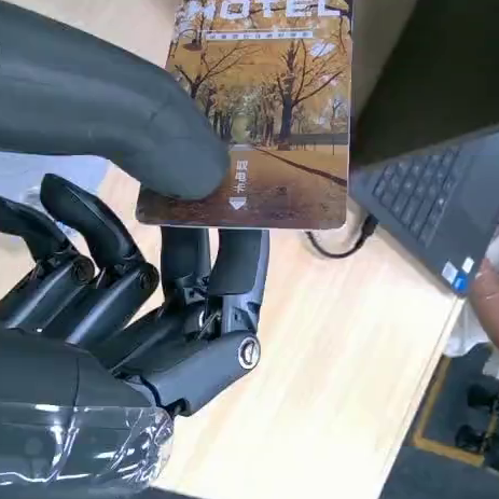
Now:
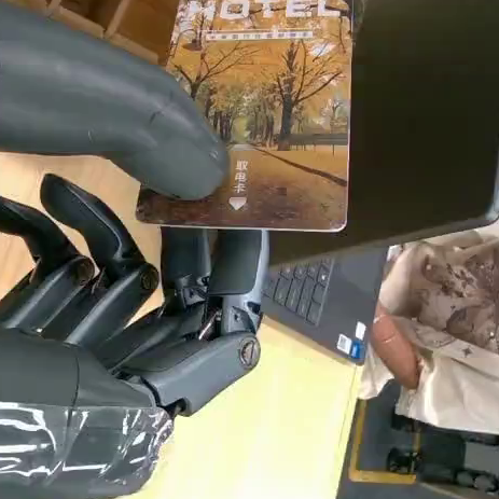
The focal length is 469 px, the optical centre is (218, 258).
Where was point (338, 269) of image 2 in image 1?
[460, 191]
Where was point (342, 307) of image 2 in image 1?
[453, 236]
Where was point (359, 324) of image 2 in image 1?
[467, 259]
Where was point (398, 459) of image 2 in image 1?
[468, 436]
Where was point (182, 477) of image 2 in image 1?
[280, 354]
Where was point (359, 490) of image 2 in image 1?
[421, 457]
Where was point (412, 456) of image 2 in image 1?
[484, 437]
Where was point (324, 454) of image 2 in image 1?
[410, 374]
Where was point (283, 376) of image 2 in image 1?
[385, 290]
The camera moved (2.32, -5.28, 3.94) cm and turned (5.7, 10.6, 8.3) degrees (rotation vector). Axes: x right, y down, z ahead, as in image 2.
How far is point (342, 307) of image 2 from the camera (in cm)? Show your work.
In image 1: (453, 236)
Lens distortion: small
Without the rotation = (453, 236) rotated by (-5.7, -10.6, -8.3) degrees = (350, 257)
Parallax in y = 257 − 307 = -50 px
Pixels from centre = 257 − 258 = -1 px
Depth = (focal length × move down − pixels from centre × move ahead) / parallax = (469 × (-5.28) − (-1) × 3.94) / (-50) = (-2476.32 − (-3.94)) / (-50) = -2472.38 / (-50) = 49.4 cm
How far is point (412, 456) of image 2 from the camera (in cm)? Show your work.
In image 1: (484, 437)
Lens distortion: small
Without the rotation = (484, 437) rotated by (-5.7, -10.6, -8.3) degrees = (411, 441)
Parallax in y = 441 − 456 = -15 px
Pixels from centre = 441 − 258 = 183 px
Depth = (focal length × move down − pixels from centre × move ahead) / parallax = (469 × (-5.28) − 183 × 3.94) / (-15) = (-2476.32 − 721.02) / (-15) = -3197.34 / (-15) = 213.2 cm
